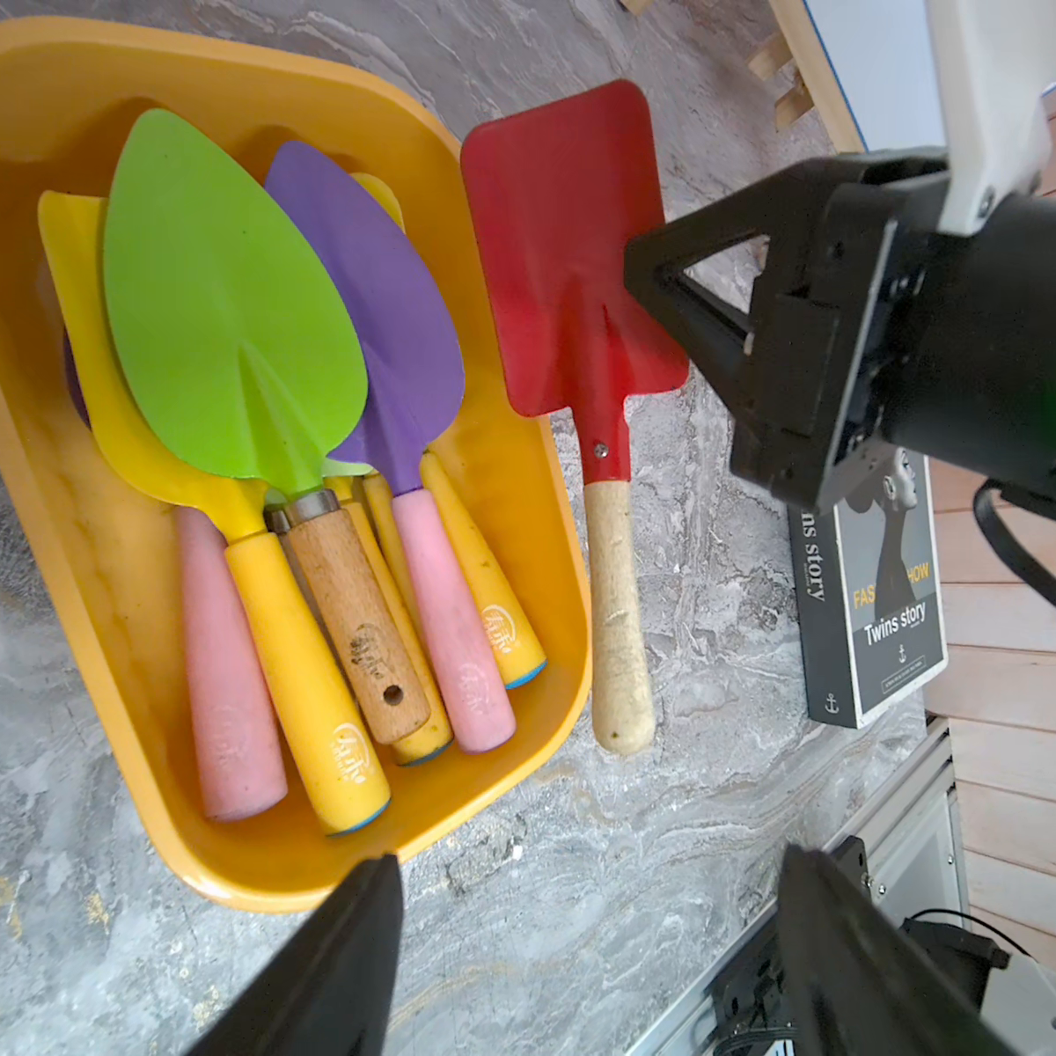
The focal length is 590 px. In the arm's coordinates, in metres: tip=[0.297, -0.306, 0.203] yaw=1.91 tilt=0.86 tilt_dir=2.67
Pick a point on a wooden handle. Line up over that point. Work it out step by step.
Wooden handle: pixel (620, 662)
Where the gripper would land: (330, 726)
Gap right in the image ≈ 0.061 m
Gap up in the image ≈ 0.022 m
Image right, in the arm's axes = (cos(yaw), sin(yaw)) = (cos(1.91), sin(1.91)) = (-0.333, 0.943)
Image up, in the arm's axes = (-sin(yaw), cos(yaw)) = (-0.943, -0.333)
Move = gap right · image right + gap up · image up = 0.061 · (-0.333, 0.943) + 0.022 · (-0.943, -0.333) = (-0.041, 0.050) m
Goal = tip + move = (0.297, -0.306) + (-0.041, 0.050) = (0.256, -0.256) m
Distance to move = √((-0.041)² + 0.050²) = 0.065 m
Lined up before moving (within 0.02 m)? 0.065 ≥ 0.02, so no
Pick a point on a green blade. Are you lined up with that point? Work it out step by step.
Green blade: pixel (233, 332)
Where the gripper would land: (330, 726)
Gap right in the image ≈ -0.036 m
Gap up in the image ≈ 0.115 m
Image right, in the arm's axes = (cos(yaw), sin(yaw)) = (cos(1.91), sin(1.91)) = (-0.333, 0.943)
Image up, in the arm's axes = (-sin(yaw), cos(yaw)) = (-0.943, -0.333)
Move = gap right · image right + gap up · image up = -0.036 · (-0.333, 0.943) + 0.115 · (-0.943, -0.333) = (-0.096, -0.072) m
Goal = tip + move = (0.297, -0.306) + (-0.096, -0.072) = (0.201, -0.378) m
Distance to move = √((-0.096)² + (-0.072)²) = 0.120 m
Lined up (within 0.02 m)? 0.120 ≥ 0.02, so no
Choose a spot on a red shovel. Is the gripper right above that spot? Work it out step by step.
Red shovel: pixel (562, 166)
Where the gripper would land: (330, 726)
Gap right in the image ≈ 0.039 m
Gap up in the image ≈ 0.161 m
Image right, in the arm's axes = (cos(yaw), sin(yaw)) = (cos(1.91), sin(1.91)) = (-0.333, 0.943)
Image up, in the arm's axes = (-sin(yaw), cos(yaw)) = (-0.943, -0.333)
Move = gap right · image right + gap up · image up = 0.039 · (-0.333, 0.943) + 0.161 · (-0.943, -0.333) = (-0.165, -0.017) m
Goal = tip + move = (0.297, -0.306) + (-0.165, -0.017) = (0.132, -0.323) m
Distance to move = √((-0.165)² + (-0.017)²) = 0.166 m
Lined up (within 0.02 m)? 0.166 ≥ 0.02, so no
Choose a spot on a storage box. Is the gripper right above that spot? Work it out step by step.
Storage box: pixel (22, 107)
Where the gripper would land: (330, 726)
Gap right in the image ≈ -0.083 m
Gap up in the image ≈ 0.158 m
Image right, in the arm's axes = (cos(yaw), sin(yaw)) = (cos(1.91), sin(1.91)) = (-0.333, 0.943)
Image up, in the arm's axes = (-sin(yaw), cos(yaw)) = (-0.943, -0.333)
Move = gap right · image right + gap up · image up = -0.083 · (-0.333, 0.943) + 0.158 · (-0.943, -0.333) = (-0.121, -0.131) m
Goal = tip + move = (0.297, -0.306) + (-0.121, -0.131) = (0.176, -0.437) m
Distance to move = √((-0.121)² + (-0.131)²) = 0.178 m
Lined up (within 0.02 m)? 0.178 ≥ 0.02, so no
